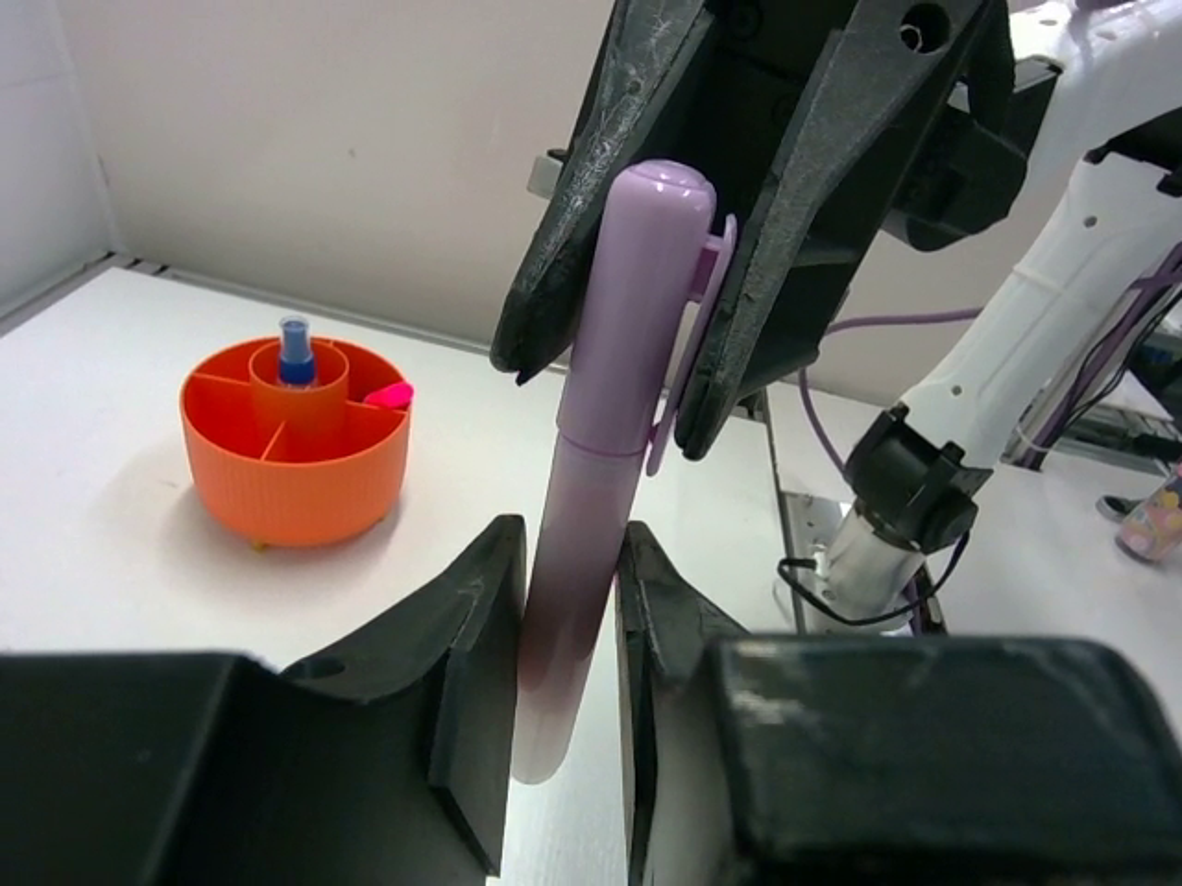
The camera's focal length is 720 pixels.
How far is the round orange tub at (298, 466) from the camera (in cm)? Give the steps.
Physical size ≈ 13.4 cm
Edges: (187, 442), (407, 442)
Apparent size = 407 - 187 = 220 px
Distance = focal length × physical size / apparent size = 720 × 13.4 / 220 = 43.9 cm
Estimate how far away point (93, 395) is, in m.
0.576
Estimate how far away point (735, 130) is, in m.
0.146
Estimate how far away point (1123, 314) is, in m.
0.668
